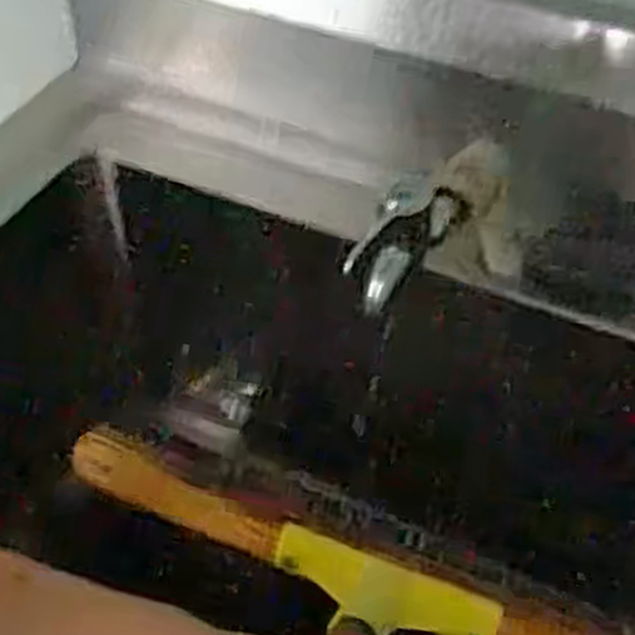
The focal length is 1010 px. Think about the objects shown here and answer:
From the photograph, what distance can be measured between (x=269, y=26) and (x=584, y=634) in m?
0.46

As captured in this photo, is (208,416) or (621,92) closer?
(621,92)

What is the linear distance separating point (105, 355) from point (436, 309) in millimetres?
233

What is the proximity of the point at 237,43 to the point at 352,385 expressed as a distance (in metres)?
0.27

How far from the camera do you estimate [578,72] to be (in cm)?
64.6

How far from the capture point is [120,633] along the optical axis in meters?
0.42

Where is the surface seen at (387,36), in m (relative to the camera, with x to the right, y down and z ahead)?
(0.046, -0.188, 0.696)

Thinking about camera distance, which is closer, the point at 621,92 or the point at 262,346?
the point at 621,92

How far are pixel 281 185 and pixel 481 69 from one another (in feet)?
0.54

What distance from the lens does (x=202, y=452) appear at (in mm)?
702

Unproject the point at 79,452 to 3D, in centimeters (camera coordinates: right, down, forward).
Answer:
(-16.6, 9.5, 69.5)

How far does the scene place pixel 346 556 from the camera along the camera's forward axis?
63.5 centimetres

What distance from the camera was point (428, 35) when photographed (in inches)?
26.71

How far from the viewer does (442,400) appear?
0.69m

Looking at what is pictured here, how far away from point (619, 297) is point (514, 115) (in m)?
0.13

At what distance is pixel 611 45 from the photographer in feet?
2.07

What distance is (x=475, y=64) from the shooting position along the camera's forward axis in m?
0.67

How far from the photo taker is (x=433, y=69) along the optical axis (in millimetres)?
690

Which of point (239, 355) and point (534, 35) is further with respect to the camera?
point (239, 355)

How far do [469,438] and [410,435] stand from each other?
39 mm

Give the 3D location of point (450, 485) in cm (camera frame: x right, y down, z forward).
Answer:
(8.8, 11.2, 68.2)
